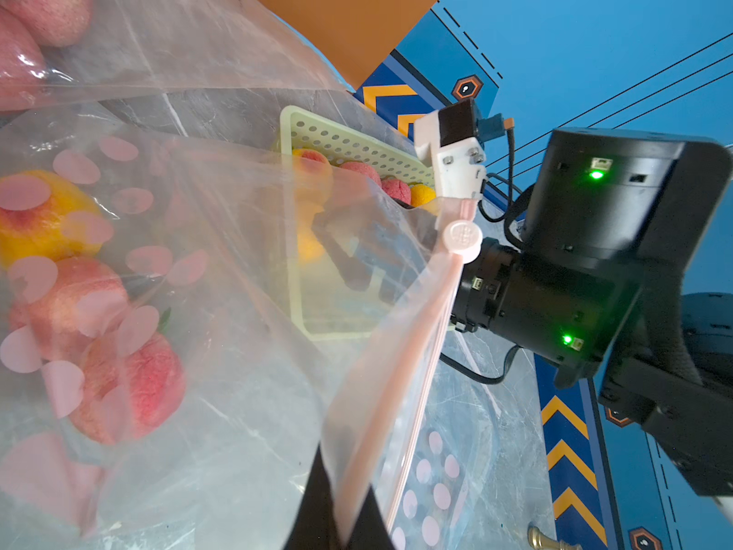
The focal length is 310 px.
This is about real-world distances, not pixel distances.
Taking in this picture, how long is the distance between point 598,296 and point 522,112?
48.9cm

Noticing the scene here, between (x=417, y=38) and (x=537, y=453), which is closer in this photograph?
(x=417, y=38)

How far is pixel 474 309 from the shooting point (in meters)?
0.21

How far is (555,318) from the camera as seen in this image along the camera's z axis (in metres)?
0.18

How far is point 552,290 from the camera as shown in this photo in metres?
0.18

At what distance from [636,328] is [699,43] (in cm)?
53.1

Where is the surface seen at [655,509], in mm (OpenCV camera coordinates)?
(498, 381, 590)

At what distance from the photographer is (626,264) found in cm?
16.0

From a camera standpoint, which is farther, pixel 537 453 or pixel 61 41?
pixel 537 453

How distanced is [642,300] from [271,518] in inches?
12.48

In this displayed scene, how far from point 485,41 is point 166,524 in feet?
2.03

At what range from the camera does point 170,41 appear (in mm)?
302

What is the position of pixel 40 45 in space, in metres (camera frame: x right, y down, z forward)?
(-0.248, -0.164, 0.210)

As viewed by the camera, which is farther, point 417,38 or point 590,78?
point 590,78

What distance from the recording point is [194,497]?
24.2 cm

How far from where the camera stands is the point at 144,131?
26.8 centimetres

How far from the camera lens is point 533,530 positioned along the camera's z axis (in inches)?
21.51

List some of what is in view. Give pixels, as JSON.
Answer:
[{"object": "zip-top bag", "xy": [243, 309]}]
